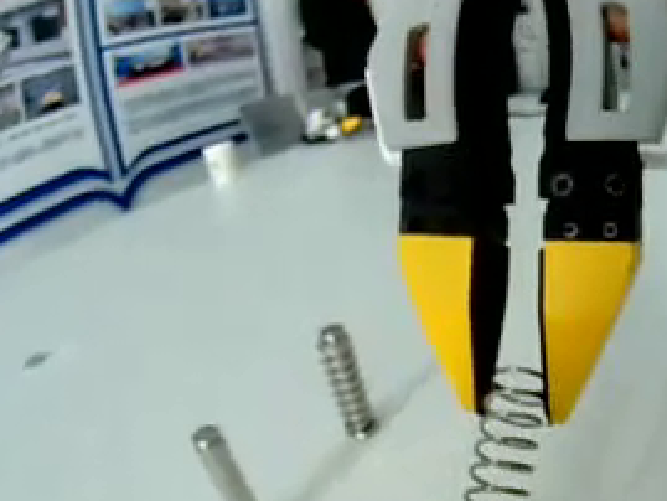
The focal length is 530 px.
<question>What is the depth value of pixel (x=393, y=241)?</question>
<answer>0.50 meters</answer>
<question>what depth is pixel (x=380, y=236) at</question>
<answer>0.53 meters</answer>
<question>How far is pixel (x=169, y=16) located from pixel (x=393, y=241)?</question>
<answer>2.25 meters</answer>
<question>Depth reading at pixel (x=169, y=16)?</question>
<answer>2.26 meters</answer>
<question>camera to pixel (x=100, y=192) distance pls</question>
<answer>2.14 meters</answer>
<question>Find which of pixel (x=125, y=48) and pixel (x=229, y=221) lies farther from the camera.</question>
<answer>pixel (x=125, y=48)</answer>
<question>distance from camera to pixel (x=278, y=18)?</question>
<answer>2.74 meters</answer>
